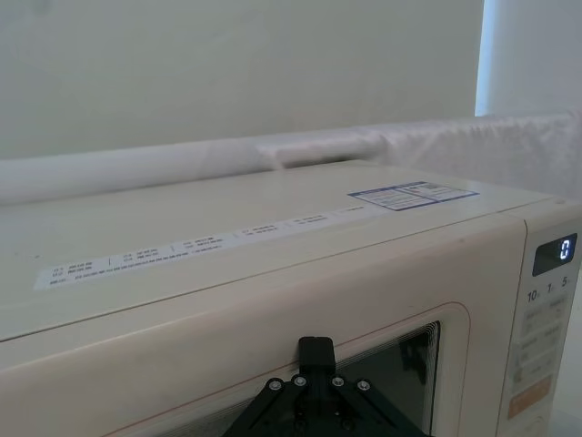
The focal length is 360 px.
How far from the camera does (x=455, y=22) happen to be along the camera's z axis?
73.9 cm

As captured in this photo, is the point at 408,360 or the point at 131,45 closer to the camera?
the point at 408,360

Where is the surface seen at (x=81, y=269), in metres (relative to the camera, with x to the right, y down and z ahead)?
(-0.114, 0.027, 0.191)

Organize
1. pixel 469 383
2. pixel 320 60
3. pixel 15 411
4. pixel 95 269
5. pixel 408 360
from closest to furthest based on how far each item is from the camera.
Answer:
pixel 15 411 < pixel 95 269 < pixel 408 360 < pixel 469 383 < pixel 320 60

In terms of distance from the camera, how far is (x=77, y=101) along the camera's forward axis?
440 mm

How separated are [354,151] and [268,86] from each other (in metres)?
0.174

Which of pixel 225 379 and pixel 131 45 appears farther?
pixel 131 45

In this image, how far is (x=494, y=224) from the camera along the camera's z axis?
9.24 inches

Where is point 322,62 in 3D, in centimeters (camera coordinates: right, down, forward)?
(4.7, -26.2, 60.4)

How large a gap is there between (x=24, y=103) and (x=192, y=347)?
0.427 m

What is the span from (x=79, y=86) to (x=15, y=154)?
10.9cm

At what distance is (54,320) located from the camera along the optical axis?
15.7cm

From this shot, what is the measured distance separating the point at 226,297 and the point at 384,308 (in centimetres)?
8.5

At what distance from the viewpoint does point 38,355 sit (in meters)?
0.124

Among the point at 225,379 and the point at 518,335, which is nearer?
the point at 225,379

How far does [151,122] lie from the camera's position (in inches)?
19.23

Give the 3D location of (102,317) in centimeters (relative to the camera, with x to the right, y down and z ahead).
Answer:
(-8.4, 4.3, 15.7)

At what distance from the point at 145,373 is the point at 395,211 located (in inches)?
7.62

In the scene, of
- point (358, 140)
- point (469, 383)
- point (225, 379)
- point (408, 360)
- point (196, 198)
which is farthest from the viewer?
point (358, 140)

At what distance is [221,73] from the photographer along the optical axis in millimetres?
523

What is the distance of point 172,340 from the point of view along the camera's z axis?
13.9 centimetres

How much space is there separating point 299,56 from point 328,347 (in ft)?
1.720

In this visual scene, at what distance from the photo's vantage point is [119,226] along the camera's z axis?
263 mm
